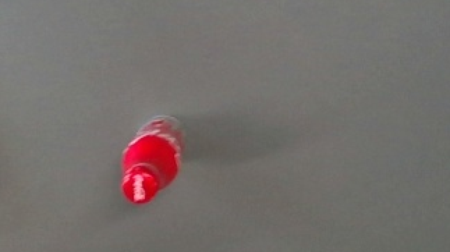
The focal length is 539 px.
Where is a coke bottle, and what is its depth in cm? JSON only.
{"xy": [148, 162], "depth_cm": 43.7}
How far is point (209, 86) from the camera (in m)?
0.579
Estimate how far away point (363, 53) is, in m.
0.572
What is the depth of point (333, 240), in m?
0.610
